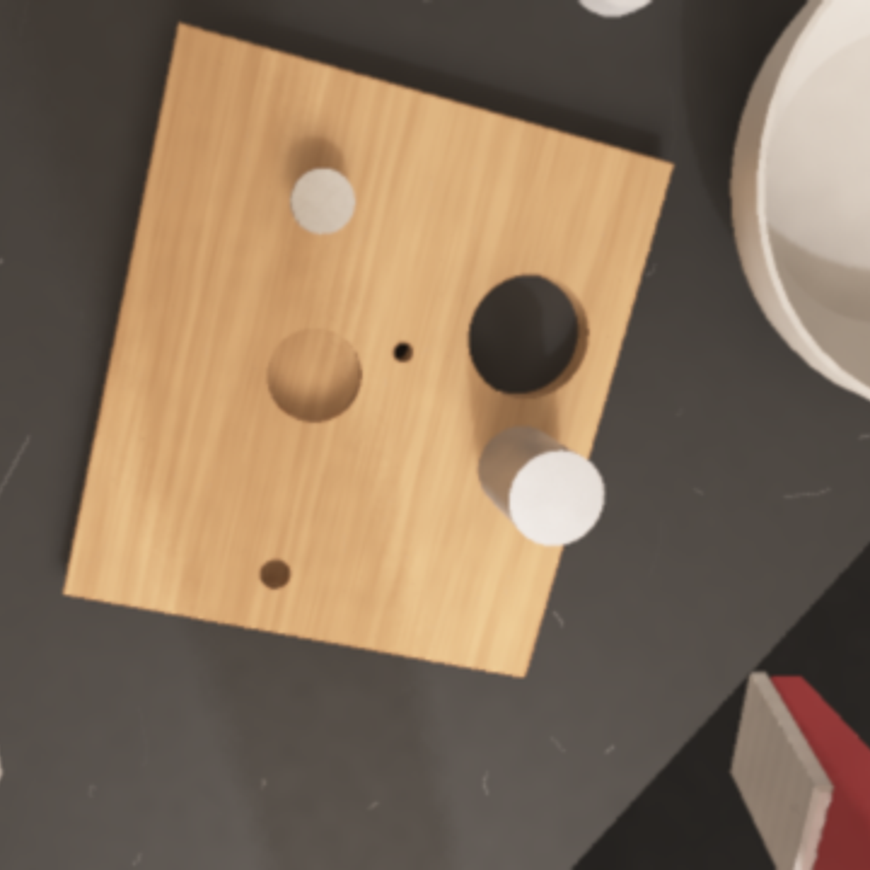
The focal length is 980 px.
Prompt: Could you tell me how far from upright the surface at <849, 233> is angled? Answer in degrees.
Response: 90°

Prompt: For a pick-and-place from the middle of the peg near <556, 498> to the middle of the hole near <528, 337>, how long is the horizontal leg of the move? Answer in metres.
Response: 0.039 meters

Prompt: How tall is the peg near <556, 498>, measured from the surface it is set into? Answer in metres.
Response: 0.034 meters

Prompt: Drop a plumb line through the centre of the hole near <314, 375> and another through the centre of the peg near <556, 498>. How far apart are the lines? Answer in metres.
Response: 0.067 meters

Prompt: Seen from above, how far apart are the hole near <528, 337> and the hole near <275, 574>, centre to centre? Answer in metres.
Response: 0.101 meters

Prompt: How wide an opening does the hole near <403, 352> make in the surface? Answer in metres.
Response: 0.006 meters

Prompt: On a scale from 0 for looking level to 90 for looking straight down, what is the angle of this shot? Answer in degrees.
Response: 74°

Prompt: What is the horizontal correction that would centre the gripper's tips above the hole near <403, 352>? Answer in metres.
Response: 0.040 meters

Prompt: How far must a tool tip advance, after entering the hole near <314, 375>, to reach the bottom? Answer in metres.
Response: 0.007 meters

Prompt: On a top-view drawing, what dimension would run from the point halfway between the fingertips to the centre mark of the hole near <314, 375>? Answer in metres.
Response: 0.019 meters

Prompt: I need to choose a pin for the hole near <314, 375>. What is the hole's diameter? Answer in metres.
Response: 0.027 meters

